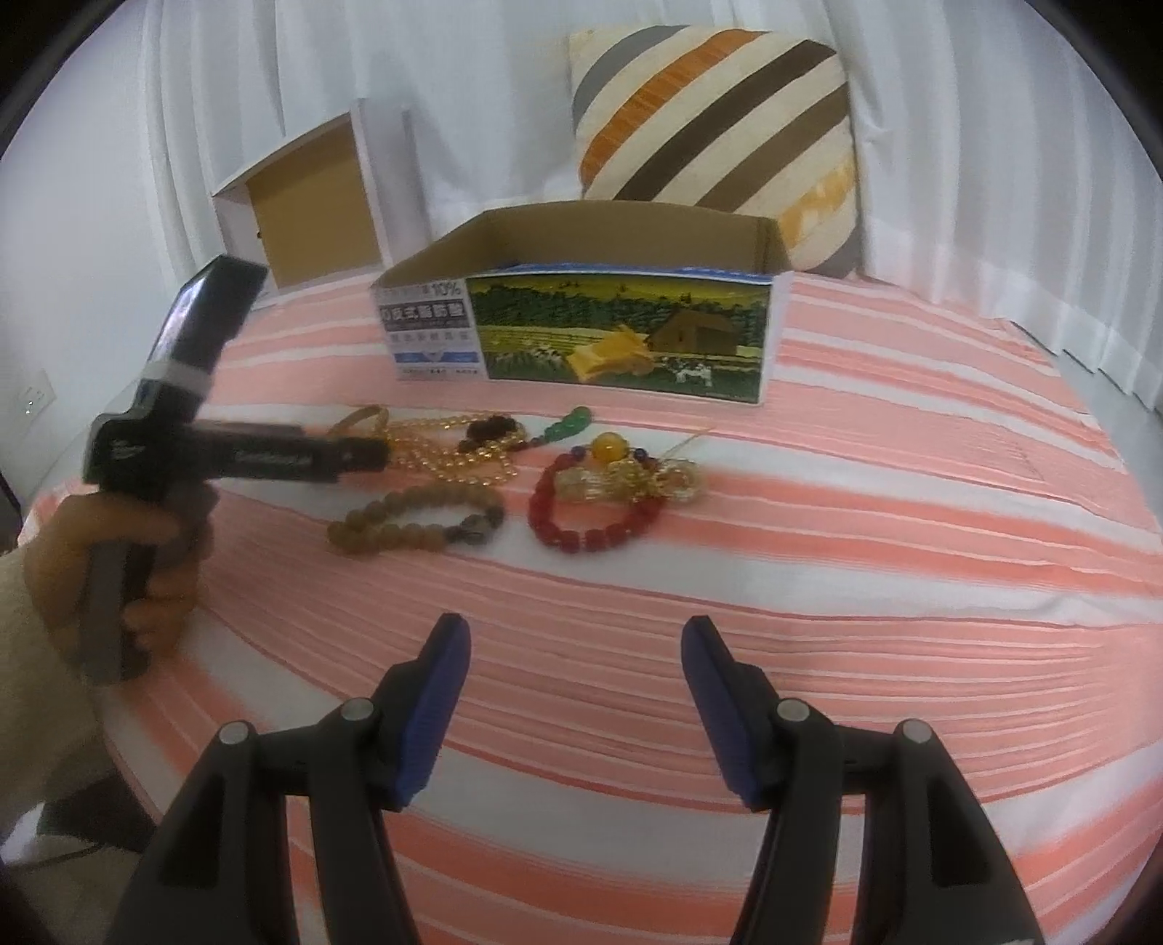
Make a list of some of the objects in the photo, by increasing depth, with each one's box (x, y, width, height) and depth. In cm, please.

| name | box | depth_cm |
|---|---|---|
| red bead bracelet | [528, 453, 136, 101] | 19.8 |
| brown bead bracelet | [326, 482, 179, 72] | 20.6 |
| printed cardboard box | [373, 201, 417, 202] | 22.5 |
| green pendant | [542, 406, 50, 37] | 25.3 |
| white open box | [211, 98, 219, 200] | 47.3 |

